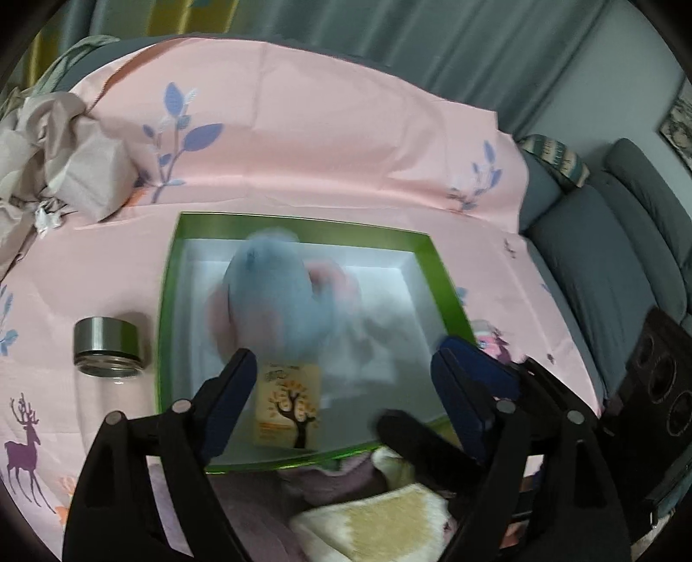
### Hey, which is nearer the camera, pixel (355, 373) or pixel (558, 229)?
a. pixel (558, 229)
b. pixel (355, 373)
b

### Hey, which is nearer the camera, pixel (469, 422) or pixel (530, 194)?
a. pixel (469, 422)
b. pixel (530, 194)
a

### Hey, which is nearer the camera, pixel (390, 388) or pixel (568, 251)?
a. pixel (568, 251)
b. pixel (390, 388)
b

